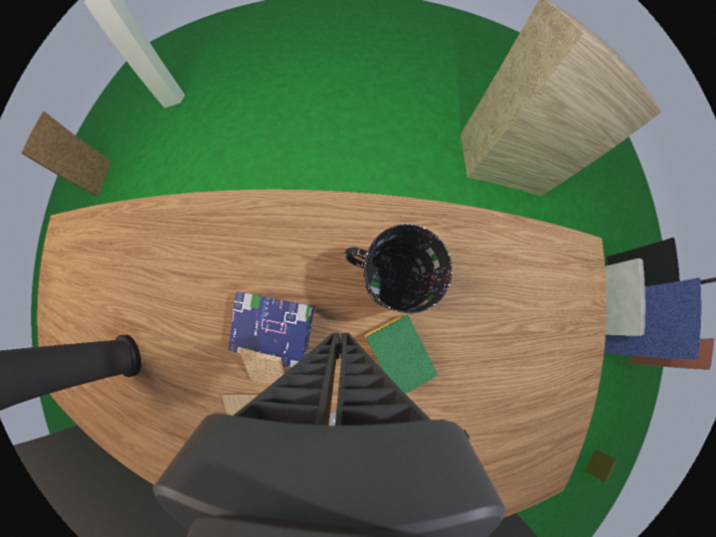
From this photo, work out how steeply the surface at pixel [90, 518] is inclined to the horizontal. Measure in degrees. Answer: Approximately 90 degrees.
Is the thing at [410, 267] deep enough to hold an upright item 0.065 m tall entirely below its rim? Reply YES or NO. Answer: YES.
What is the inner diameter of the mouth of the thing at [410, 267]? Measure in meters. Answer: Approximately 0.095 m.
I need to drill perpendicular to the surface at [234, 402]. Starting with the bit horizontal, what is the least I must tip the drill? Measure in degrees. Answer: Approximately 90 degrees.
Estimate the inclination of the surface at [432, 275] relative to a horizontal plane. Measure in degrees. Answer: Approximately 87 degrees.
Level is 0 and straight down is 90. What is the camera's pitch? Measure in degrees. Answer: Approximately 81 degrees.
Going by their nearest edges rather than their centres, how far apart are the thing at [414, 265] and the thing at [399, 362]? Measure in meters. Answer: Approximately 0.010 m.
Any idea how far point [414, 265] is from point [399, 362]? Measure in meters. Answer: Approximately 0.147 m.
